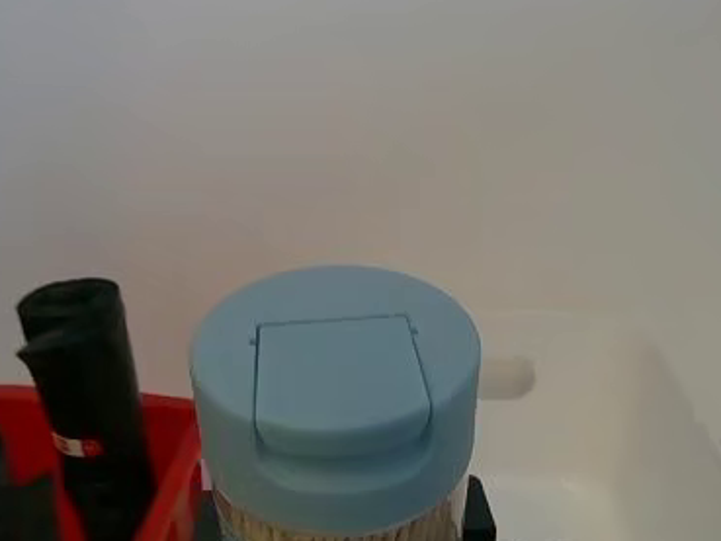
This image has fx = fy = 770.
> What's the range from the camera to the lid seen at (337, 370)?
A) 11.3 centimetres B) 5.6 centimetres C) 2.8 centimetres D) 1.4 centimetres
A
> 8 centimetres of clearance, enough for the lid seen at (337, 370)?
A) No B) Yes
B
